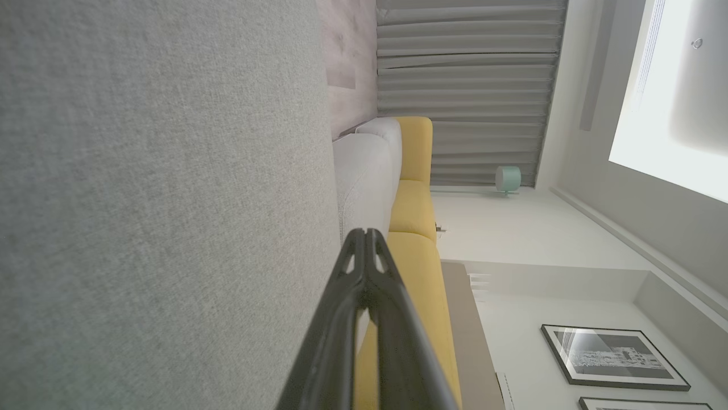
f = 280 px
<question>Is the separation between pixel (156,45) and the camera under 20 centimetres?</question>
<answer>Yep</answer>
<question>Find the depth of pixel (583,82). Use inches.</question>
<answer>114.7 inches</answer>
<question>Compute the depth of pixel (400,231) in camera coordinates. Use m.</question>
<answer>1.824 metres</answer>
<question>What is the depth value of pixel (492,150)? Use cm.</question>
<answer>343.4 centimetres</answer>
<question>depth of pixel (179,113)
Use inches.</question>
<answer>5.1 inches</answer>
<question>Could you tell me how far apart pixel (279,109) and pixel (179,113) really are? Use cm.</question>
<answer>10.2 centimetres</answer>
